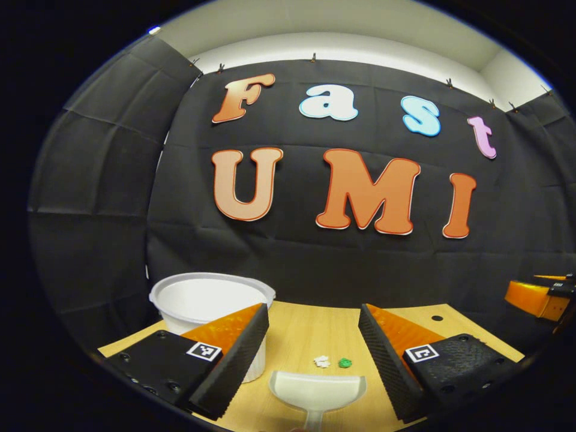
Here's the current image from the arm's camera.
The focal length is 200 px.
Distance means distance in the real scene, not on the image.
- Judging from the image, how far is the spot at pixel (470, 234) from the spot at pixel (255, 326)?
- 91.7 centimetres
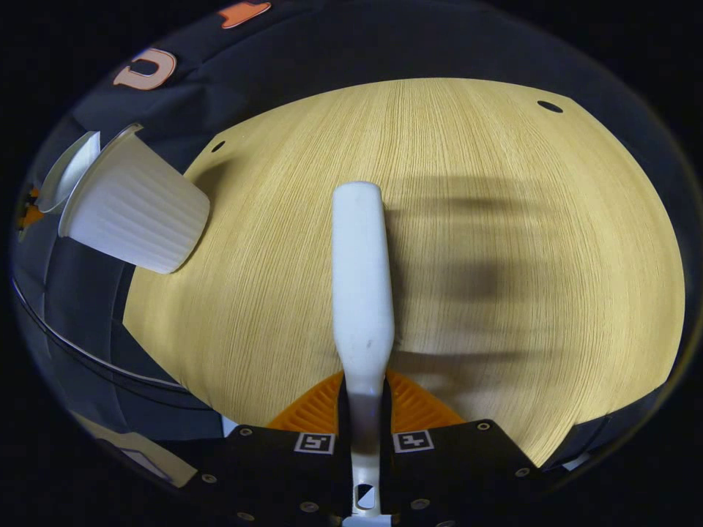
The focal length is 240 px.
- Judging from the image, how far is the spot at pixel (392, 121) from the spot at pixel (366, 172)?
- 9.7 centimetres
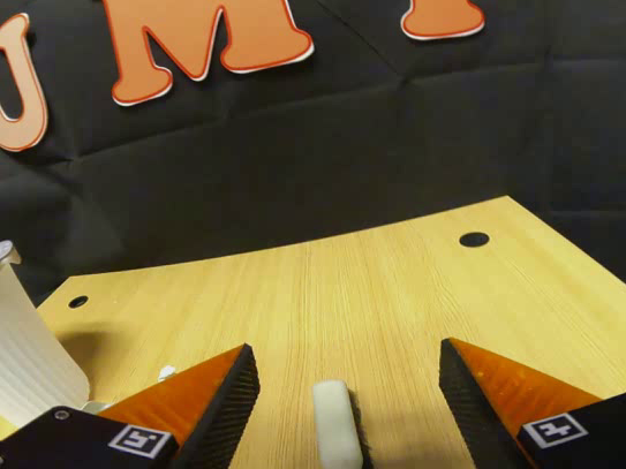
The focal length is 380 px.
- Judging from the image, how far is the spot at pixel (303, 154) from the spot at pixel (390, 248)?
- 23.3 centimetres
